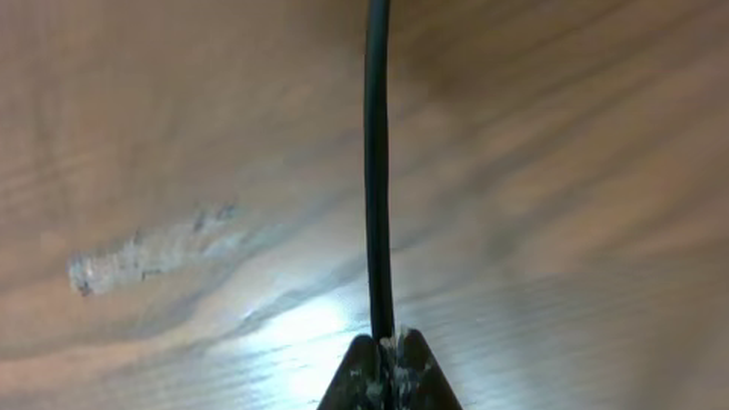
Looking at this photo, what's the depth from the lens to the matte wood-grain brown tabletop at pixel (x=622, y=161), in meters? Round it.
~0.16 meters

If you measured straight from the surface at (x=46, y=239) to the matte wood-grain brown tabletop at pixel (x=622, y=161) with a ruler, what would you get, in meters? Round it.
~0.21 meters

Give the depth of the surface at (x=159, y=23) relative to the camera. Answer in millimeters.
~168 millimeters

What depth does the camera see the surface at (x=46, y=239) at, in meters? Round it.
~0.19 meters

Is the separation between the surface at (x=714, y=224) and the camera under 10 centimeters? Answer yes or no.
no

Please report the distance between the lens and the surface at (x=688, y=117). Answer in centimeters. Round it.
~16 centimeters

